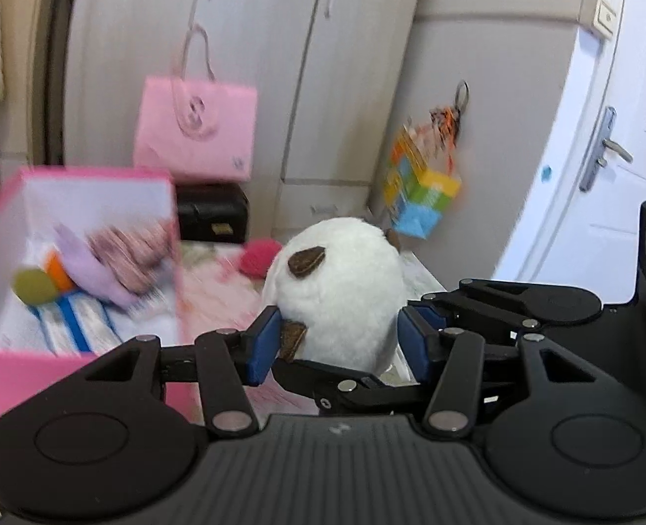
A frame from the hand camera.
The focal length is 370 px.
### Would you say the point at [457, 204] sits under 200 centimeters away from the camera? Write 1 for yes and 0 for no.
1

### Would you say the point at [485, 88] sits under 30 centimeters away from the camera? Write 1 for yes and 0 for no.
0

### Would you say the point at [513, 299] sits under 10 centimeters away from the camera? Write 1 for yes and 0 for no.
0

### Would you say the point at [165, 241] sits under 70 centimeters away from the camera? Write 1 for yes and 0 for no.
1

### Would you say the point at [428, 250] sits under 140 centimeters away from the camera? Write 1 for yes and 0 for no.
1

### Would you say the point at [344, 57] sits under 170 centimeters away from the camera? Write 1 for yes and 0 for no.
1

